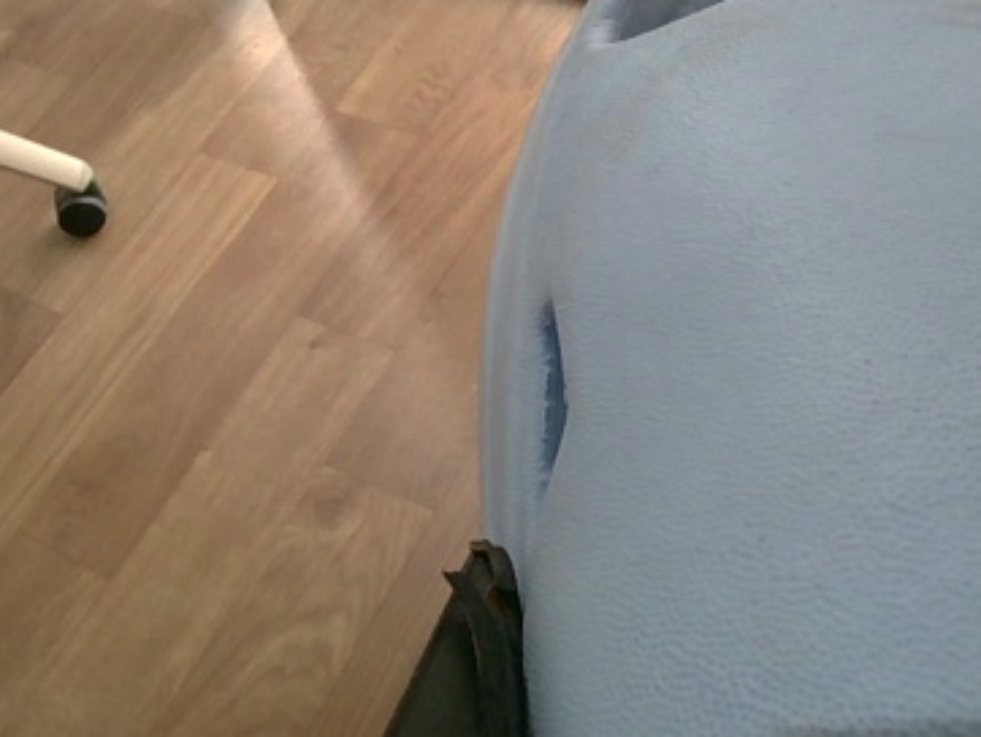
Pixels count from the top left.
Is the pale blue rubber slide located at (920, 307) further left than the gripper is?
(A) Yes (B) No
B
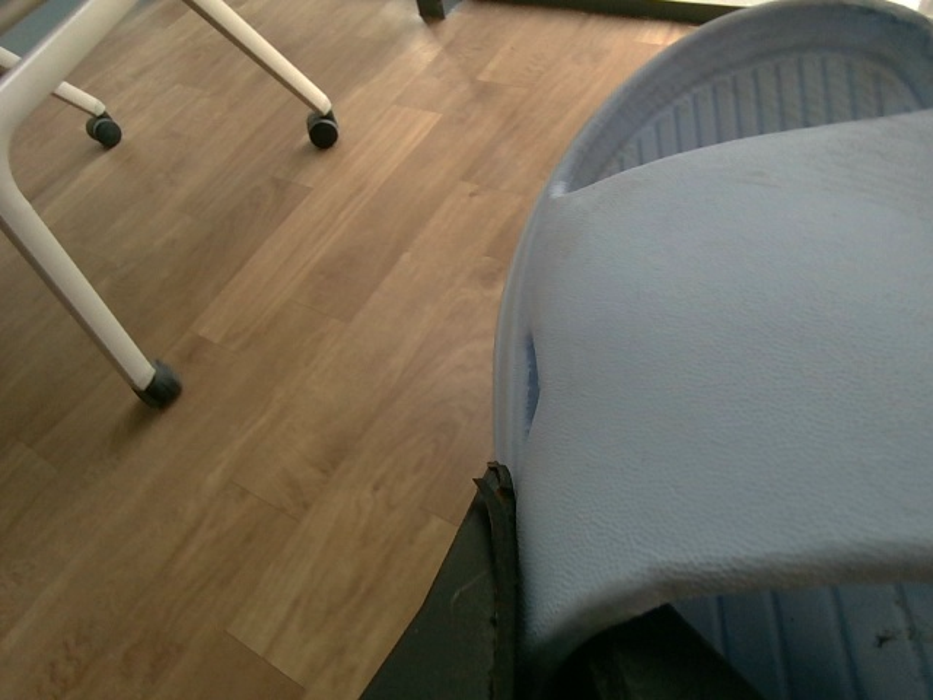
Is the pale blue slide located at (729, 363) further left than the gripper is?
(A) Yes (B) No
B
